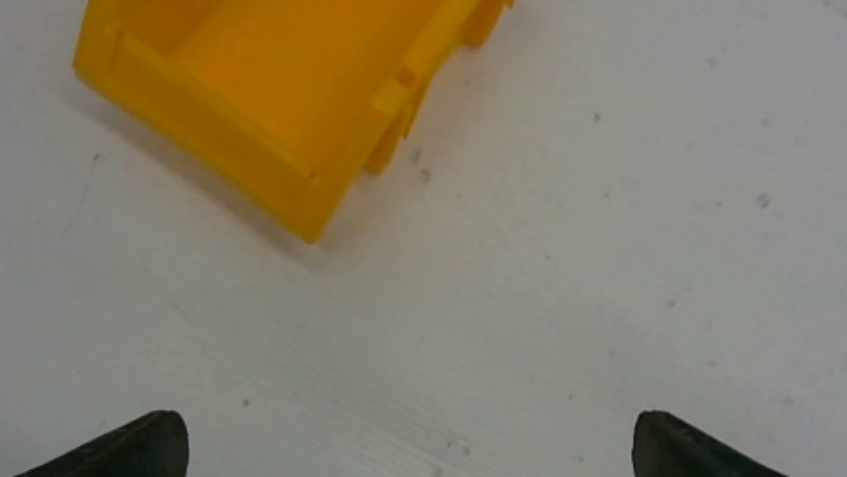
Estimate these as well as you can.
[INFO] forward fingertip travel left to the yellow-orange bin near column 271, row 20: 266 mm
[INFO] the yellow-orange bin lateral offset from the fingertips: left: 71 mm
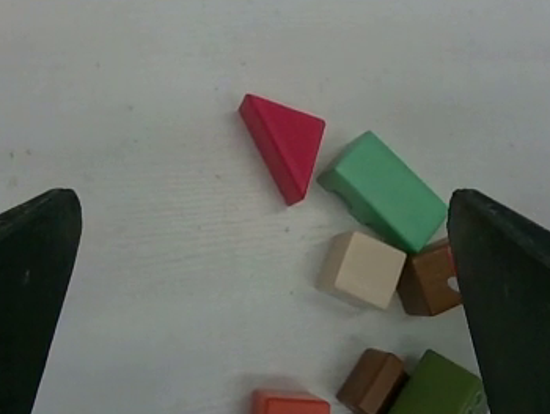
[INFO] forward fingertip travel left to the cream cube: 66 mm
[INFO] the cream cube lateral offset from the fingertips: right: 43 mm
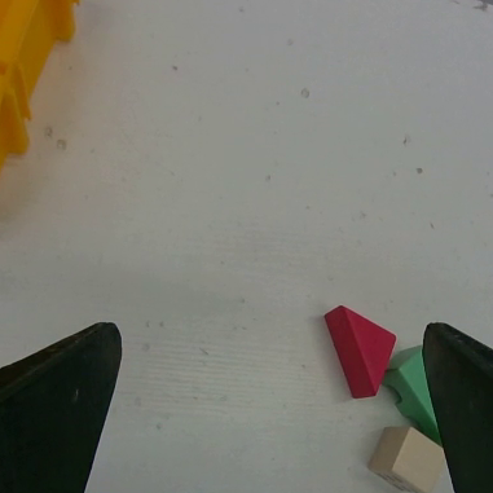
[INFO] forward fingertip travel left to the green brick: 81 mm
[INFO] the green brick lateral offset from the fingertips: right: 78 mm
